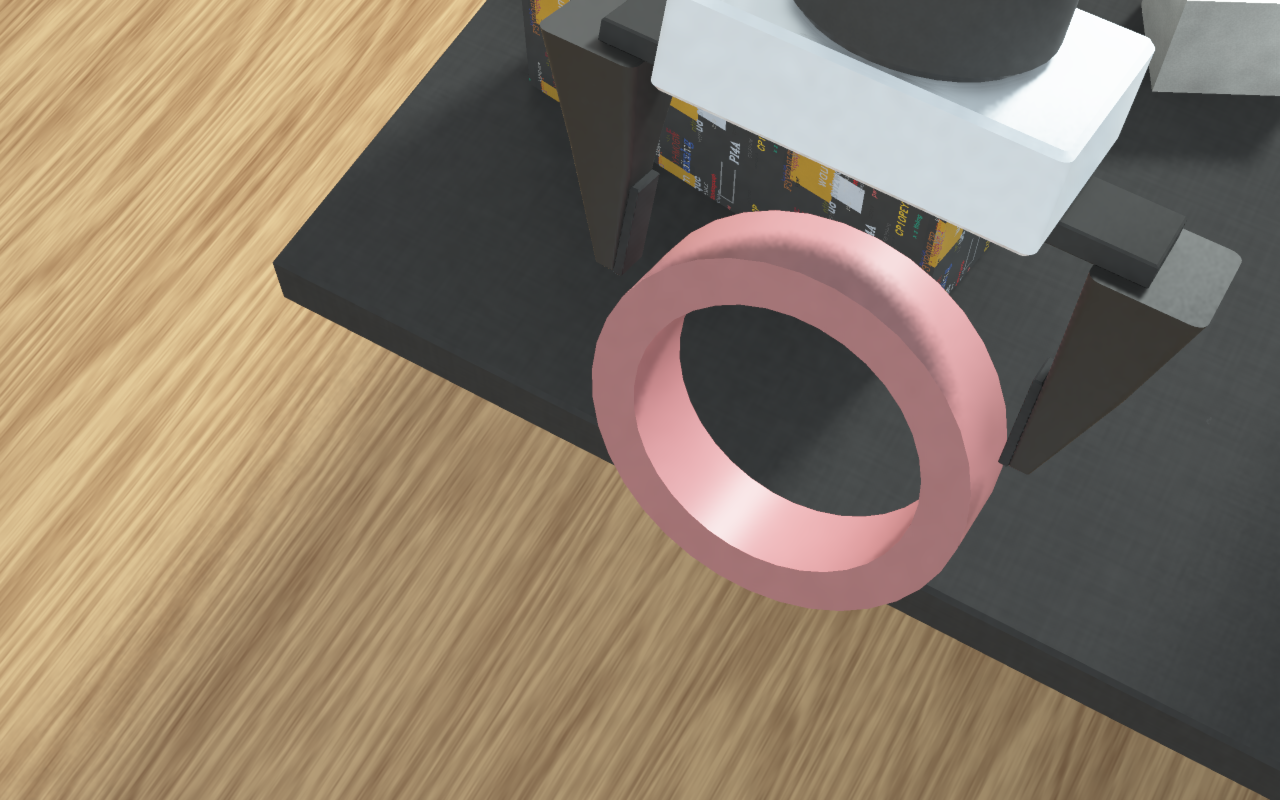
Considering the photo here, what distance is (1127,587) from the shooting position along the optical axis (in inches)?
24.99

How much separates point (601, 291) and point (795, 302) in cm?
31.7

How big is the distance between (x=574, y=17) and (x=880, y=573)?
151mm

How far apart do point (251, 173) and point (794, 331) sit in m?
1.043

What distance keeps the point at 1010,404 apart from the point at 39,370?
1.080 m

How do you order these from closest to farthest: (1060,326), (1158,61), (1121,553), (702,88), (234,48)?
(702,88)
(1121,553)
(1060,326)
(1158,61)
(234,48)

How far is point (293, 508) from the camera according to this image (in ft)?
4.759

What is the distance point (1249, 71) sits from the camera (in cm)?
73.5

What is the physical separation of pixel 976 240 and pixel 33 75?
126.0cm

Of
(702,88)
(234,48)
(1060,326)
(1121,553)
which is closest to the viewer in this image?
(702,88)

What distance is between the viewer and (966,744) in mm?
1346

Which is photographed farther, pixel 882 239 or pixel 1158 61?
pixel 1158 61

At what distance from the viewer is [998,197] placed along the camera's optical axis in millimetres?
328

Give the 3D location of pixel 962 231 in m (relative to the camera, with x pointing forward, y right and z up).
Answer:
(0.655, 0.122, 0.064)

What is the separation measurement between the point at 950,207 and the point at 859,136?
0.022 m

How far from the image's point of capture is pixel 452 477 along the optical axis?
4.803 ft

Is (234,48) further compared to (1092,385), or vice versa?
(234,48)

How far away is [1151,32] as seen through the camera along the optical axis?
2.475ft

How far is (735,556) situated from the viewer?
44.2 centimetres

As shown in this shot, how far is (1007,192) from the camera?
0.326 m

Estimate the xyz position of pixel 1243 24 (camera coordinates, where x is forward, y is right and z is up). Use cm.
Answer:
(71.1, 24.8, 15.4)

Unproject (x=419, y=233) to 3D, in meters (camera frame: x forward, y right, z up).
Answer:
(0.715, -0.091, 0.069)

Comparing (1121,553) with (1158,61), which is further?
(1158,61)
